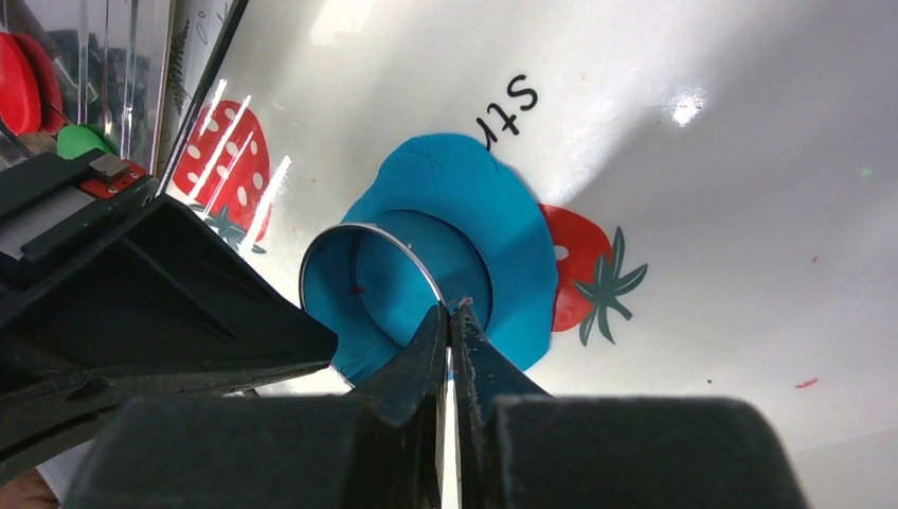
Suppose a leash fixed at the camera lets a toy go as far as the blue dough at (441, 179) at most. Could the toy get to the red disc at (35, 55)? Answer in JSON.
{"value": "no"}
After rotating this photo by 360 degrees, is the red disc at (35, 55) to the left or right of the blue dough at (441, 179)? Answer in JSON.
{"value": "left"}
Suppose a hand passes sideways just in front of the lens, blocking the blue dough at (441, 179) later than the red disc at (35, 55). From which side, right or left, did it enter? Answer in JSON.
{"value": "left"}
